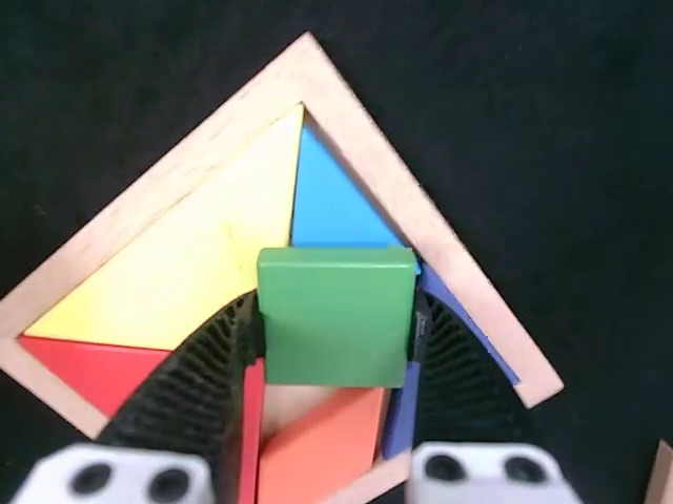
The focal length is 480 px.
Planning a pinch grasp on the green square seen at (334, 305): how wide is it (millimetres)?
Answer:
My estimate is 39 mm.
